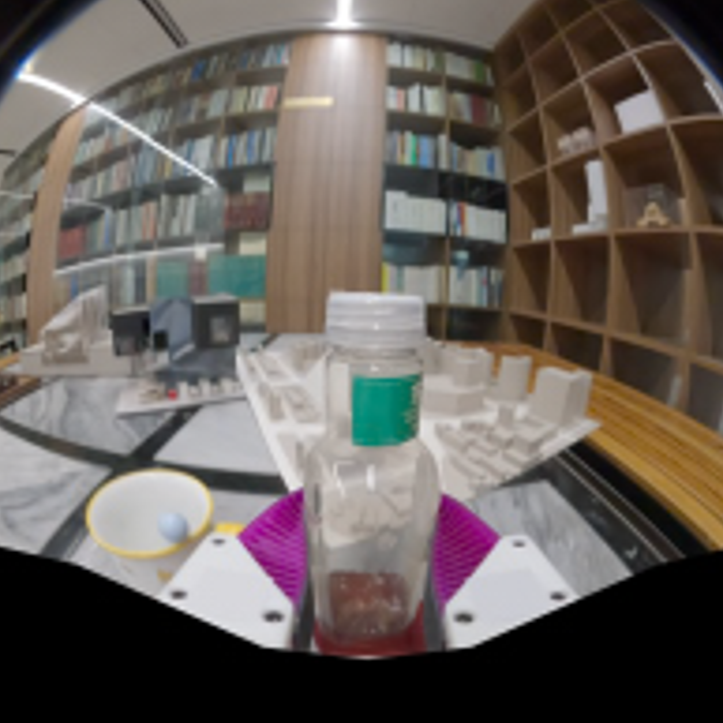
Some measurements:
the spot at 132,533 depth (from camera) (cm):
17
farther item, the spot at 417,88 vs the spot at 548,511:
spot at 417,88
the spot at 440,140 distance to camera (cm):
195
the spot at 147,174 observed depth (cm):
177
